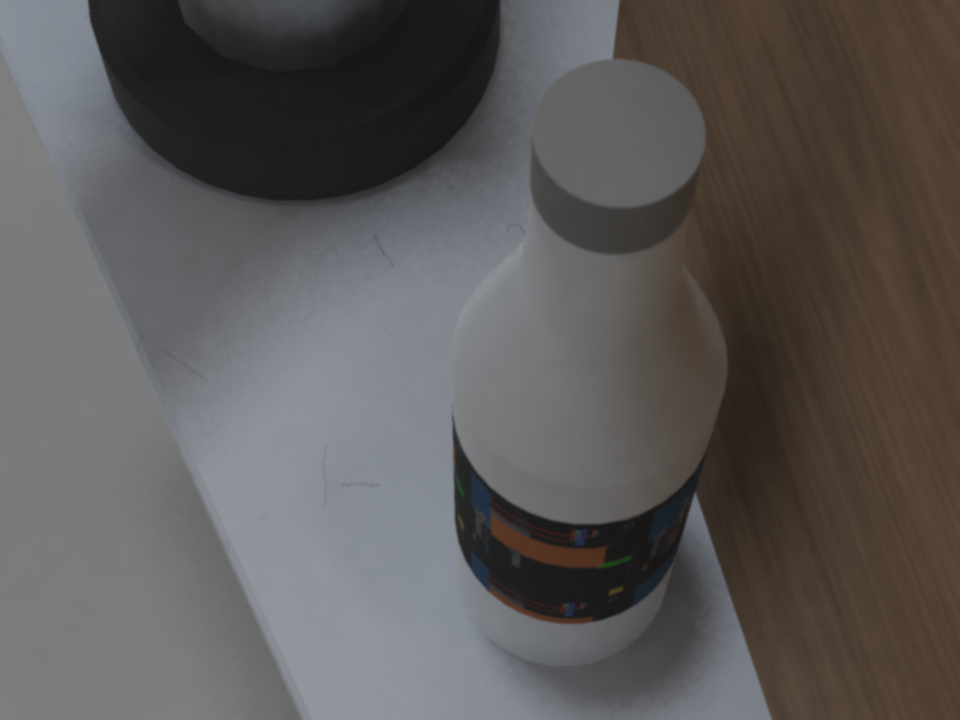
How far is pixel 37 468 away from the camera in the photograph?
1351 mm

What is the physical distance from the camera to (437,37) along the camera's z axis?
573mm

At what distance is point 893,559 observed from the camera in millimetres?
380

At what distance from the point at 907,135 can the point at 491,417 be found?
12.0cm

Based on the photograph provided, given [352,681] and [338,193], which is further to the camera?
[338,193]

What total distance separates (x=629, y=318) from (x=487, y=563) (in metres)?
0.129

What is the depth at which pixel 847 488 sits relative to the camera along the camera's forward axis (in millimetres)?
399

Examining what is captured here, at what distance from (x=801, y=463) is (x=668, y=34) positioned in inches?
4.22

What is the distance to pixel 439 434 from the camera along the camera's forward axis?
557mm

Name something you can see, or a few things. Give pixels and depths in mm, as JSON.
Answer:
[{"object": "bottle", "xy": [587, 376], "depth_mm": 380}]

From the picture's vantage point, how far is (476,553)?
0.479m

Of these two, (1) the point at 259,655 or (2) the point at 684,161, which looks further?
(1) the point at 259,655

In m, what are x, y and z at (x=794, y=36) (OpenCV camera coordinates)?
(0.059, -0.061, 0.362)

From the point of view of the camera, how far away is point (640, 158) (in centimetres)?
32.9

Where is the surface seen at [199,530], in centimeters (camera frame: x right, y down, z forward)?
(-19.5, 11.9, 133.2)

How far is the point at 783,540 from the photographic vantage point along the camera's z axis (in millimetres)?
463

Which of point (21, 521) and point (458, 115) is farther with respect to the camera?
point (21, 521)

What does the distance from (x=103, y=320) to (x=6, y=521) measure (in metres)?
0.165
